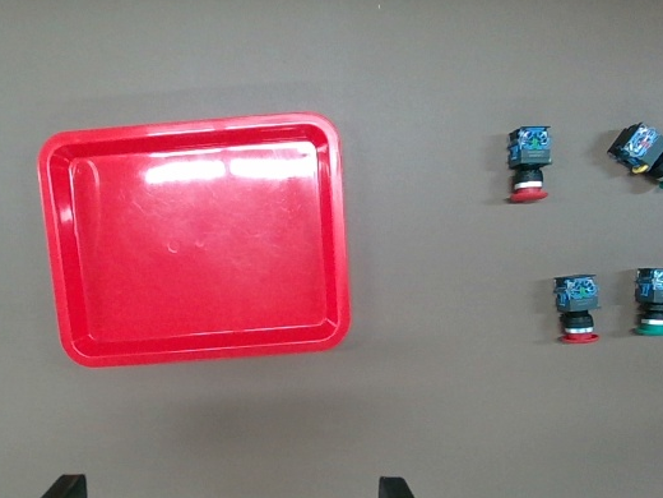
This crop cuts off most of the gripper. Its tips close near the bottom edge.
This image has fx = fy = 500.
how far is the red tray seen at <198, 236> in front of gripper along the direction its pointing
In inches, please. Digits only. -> 16.6
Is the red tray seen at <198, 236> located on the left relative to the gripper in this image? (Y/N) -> Y.
